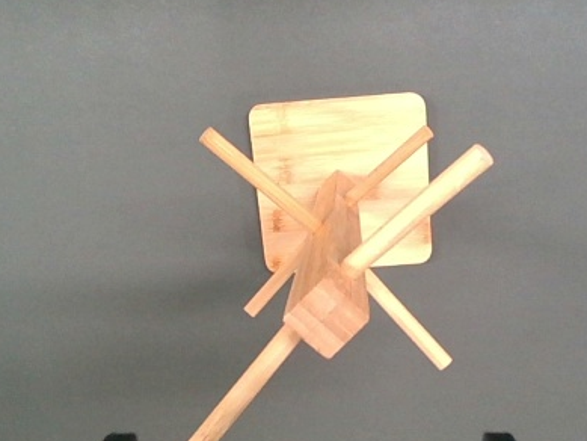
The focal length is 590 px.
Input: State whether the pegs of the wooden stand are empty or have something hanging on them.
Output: The pegs are empty, with nothing hanging on them.
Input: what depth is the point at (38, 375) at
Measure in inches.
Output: approximately 24.6 in
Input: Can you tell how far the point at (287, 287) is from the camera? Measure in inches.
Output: approximately 22.9 in
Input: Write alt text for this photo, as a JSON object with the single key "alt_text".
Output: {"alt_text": "A light wooden peg rack with a square base and round pegs, seen from above on a plain grey surface."}
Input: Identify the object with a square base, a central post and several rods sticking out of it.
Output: It is a wooden peg rack, like those used for hanging mugs.
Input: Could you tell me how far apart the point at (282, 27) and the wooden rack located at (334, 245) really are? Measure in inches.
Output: approximately 12.6 in
